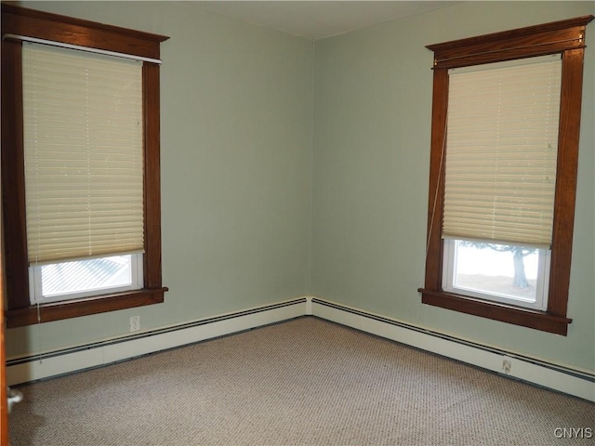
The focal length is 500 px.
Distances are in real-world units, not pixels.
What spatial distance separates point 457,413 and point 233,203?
89.3 inches

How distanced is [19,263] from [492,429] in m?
2.92

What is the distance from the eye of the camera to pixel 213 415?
9.18 ft

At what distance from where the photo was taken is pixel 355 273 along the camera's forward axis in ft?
14.3

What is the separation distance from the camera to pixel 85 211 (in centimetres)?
329

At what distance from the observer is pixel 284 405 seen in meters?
2.94

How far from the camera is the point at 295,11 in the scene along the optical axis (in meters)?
3.75

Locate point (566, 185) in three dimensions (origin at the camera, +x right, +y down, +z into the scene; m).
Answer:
(1.65, -0.23, 3.05)

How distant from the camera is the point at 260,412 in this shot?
285cm

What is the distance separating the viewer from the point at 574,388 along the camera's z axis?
10.1ft

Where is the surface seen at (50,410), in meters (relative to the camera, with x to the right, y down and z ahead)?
(-1.39, 1.06, 2.80)

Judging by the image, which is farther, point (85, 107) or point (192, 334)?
point (192, 334)

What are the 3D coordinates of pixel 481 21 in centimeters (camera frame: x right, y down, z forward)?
(126, -138, 340)

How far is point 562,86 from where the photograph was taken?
9.96 ft

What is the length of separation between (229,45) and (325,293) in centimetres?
231

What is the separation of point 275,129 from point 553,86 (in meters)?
2.17

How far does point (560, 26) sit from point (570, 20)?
0.21ft

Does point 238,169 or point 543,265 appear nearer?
point 543,265

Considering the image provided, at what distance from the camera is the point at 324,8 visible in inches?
145

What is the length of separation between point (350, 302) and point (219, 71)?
88.0 inches
